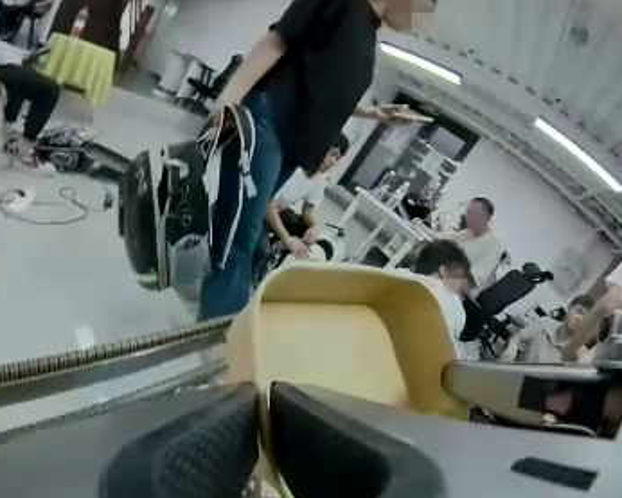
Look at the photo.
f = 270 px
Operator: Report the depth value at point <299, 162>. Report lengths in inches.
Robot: 34.1
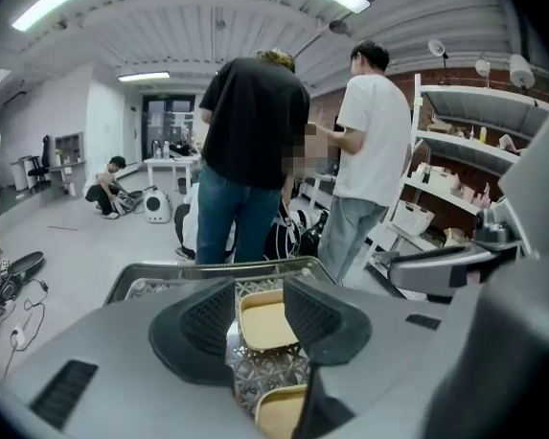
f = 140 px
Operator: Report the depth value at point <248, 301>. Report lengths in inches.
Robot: 11.3
